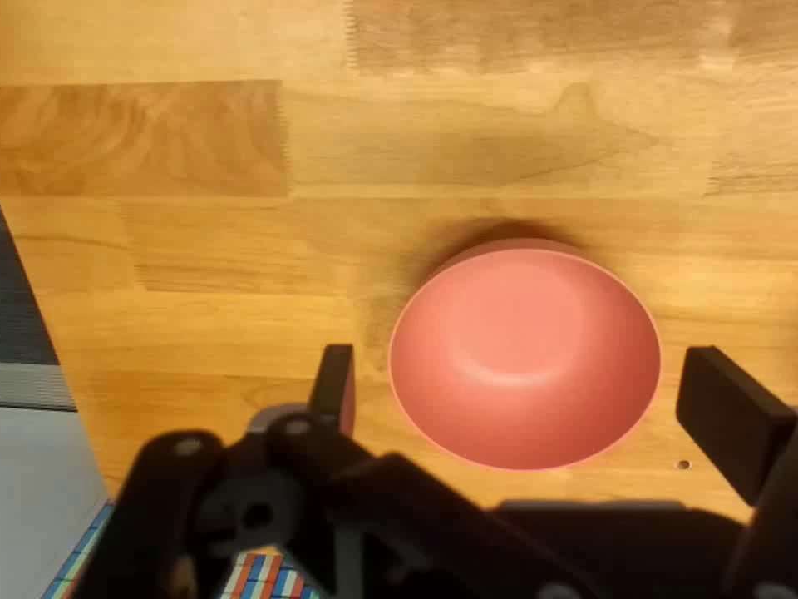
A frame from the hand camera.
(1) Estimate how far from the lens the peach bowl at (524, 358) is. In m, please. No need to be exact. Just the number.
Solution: 0.46
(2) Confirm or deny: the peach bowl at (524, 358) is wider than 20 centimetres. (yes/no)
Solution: No
